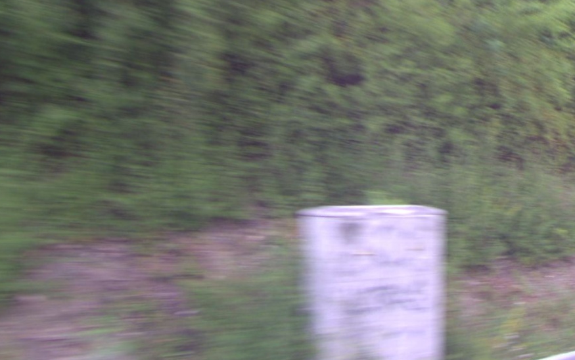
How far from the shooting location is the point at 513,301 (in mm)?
6914

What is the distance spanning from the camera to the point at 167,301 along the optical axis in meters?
5.76

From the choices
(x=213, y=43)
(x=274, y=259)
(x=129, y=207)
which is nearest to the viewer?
(x=274, y=259)

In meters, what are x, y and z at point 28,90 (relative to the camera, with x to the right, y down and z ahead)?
(-2.27, -0.75, 6.17)

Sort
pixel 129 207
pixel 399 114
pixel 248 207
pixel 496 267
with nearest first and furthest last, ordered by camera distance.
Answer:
1. pixel 129 207
2. pixel 248 207
3. pixel 496 267
4. pixel 399 114

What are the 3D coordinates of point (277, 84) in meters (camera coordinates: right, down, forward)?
(-0.10, -1.07, 7.76)

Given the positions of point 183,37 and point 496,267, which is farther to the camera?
point 496,267

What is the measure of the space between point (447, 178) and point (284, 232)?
3.11 m

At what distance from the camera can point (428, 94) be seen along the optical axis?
9.00 metres

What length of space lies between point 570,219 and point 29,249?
6.64 metres

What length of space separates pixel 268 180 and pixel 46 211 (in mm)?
2272

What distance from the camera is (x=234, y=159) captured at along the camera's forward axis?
7.71m

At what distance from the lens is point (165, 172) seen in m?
6.63

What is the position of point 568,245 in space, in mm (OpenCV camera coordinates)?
(3710, 834, 8202)

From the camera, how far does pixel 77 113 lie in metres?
6.22

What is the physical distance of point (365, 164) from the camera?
771 cm

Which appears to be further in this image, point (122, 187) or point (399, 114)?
point (399, 114)

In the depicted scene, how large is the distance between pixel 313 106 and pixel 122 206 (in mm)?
3026

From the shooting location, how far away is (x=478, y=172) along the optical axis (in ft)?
27.7

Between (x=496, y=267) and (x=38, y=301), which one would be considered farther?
(x=496, y=267)

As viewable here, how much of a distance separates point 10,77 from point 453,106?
18.1 ft

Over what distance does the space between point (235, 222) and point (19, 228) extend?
6.76 feet

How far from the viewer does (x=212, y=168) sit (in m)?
7.24
